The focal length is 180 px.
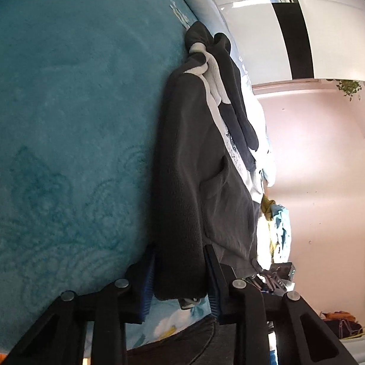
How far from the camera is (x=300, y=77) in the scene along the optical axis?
1.527 metres

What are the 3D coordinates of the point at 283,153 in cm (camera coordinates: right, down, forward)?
(154.8, -46.9, 246.1)

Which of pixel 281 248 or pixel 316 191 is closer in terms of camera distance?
pixel 281 248

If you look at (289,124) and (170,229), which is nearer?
(170,229)

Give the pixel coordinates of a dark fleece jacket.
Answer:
(190, 176)

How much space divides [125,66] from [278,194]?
2.522 metres

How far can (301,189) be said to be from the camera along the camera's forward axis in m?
2.088

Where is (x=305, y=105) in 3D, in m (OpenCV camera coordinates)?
(2.294, -1.511, 2.631)

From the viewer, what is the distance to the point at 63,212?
0.212 ft

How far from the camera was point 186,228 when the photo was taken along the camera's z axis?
103mm

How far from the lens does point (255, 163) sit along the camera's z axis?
43.1 cm

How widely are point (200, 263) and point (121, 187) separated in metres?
0.062

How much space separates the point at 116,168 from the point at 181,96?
8.3 centimetres

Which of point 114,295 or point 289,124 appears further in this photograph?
point 289,124

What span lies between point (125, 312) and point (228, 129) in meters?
0.320

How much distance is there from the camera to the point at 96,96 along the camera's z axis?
8.6 centimetres

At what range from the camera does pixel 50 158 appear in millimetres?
62

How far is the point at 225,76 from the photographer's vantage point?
247 mm

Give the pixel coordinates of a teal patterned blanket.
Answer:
(42,140)
